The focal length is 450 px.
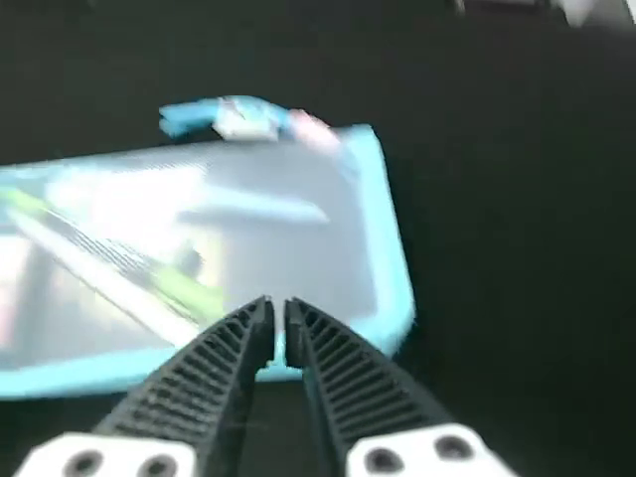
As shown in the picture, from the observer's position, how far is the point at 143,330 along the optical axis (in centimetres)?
21.9

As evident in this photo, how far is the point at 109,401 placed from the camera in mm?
206

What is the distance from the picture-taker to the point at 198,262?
0.771 ft

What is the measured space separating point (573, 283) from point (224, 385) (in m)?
0.194

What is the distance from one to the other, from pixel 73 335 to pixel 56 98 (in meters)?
0.158

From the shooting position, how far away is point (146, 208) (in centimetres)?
25.2

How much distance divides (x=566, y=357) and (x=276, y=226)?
0.153m

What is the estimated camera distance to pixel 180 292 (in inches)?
8.95

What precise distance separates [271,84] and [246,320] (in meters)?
0.206

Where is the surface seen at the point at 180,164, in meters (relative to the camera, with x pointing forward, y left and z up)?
(0.265, 0.077, 0.042)

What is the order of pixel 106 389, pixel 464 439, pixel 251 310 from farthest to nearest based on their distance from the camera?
pixel 106 389, pixel 251 310, pixel 464 439

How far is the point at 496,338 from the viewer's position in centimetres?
21.0

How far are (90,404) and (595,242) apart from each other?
25.8 cm

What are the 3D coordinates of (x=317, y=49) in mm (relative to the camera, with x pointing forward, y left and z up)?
(303, -4, 125)

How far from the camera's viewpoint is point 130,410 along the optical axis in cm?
8.7

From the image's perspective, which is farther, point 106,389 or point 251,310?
point 106,389

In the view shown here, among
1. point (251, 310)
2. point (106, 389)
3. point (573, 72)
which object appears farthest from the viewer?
point (573, 72)

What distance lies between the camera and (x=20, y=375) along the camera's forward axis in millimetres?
207

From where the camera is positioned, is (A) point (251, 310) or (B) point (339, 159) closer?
(A) point (251, 310)

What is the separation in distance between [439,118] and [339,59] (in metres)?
0.079

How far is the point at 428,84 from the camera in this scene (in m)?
0.286

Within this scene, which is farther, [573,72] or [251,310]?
[573,72]

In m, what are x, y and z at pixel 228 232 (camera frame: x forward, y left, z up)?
(0.243, 0.045, 0.002)
